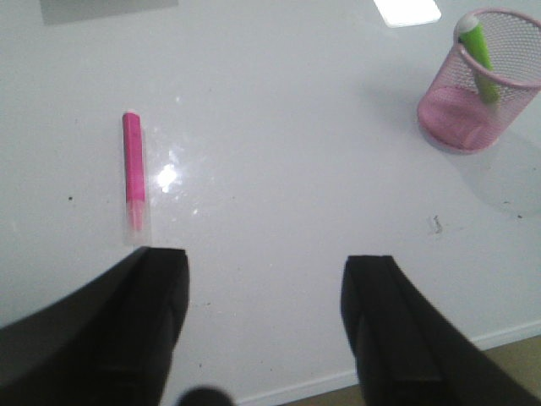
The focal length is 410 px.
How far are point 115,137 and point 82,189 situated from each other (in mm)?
59

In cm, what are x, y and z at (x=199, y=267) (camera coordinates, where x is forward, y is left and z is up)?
(33.0, 5.7, -6.6)

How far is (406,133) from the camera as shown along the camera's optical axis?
0.400m

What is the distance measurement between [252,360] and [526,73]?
327 mm

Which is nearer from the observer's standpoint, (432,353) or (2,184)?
(432,353)

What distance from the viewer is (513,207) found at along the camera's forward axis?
0.363 metres

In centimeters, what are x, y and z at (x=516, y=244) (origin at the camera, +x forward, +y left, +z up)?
(34.7, -20.3, -5.0)

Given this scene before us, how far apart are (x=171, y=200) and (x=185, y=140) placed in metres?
0.064

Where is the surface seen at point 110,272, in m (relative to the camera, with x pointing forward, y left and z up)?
(0.095, 0.037, -0.020)

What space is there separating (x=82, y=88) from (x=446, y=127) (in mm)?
355

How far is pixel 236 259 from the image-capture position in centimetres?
33.4

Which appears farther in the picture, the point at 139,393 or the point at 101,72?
the point at 101,72

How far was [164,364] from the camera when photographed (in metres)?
0.090

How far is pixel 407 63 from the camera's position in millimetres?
444

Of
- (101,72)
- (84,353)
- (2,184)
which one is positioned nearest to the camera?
(84,353)

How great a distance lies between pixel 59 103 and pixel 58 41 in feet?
0.291

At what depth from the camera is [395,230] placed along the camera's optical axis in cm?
35.0

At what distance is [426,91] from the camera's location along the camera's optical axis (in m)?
0.426

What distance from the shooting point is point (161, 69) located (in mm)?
432

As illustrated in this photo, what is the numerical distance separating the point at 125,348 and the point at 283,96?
1.190 ft

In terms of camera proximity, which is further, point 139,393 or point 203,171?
point 203,171

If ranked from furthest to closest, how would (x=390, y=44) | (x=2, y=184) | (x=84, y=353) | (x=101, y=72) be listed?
(x=390, y=44), (x=101, y=72), (x=2, y=184), (x=84, y=353)

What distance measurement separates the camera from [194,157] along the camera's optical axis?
1.247ft
